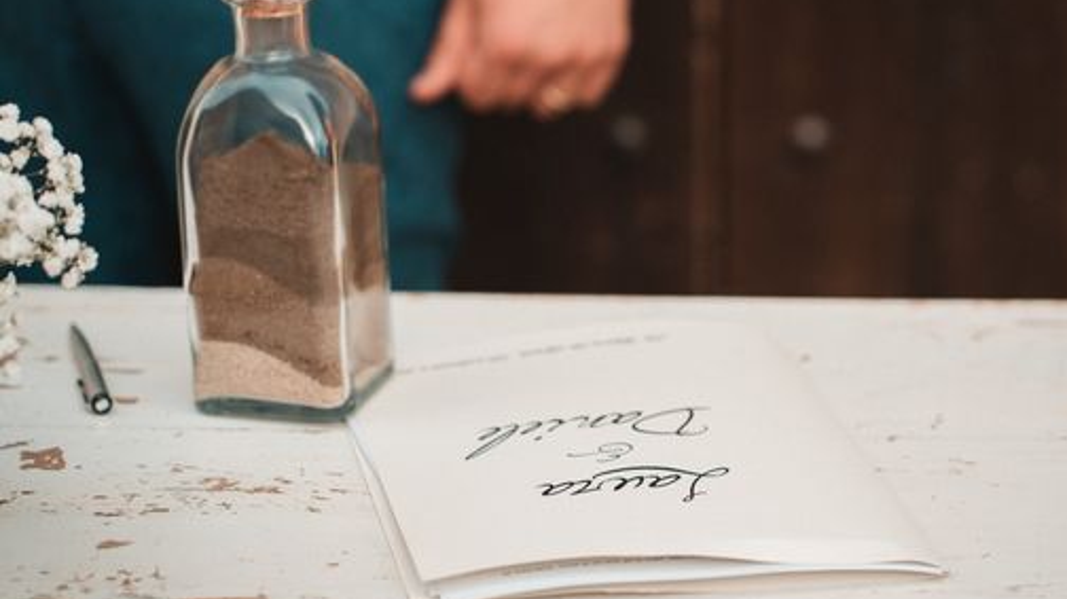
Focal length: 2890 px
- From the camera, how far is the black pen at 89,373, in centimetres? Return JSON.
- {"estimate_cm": 115.9}
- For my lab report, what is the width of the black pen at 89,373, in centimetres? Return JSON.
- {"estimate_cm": 1.1}
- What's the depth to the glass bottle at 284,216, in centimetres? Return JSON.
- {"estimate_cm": 109.2}
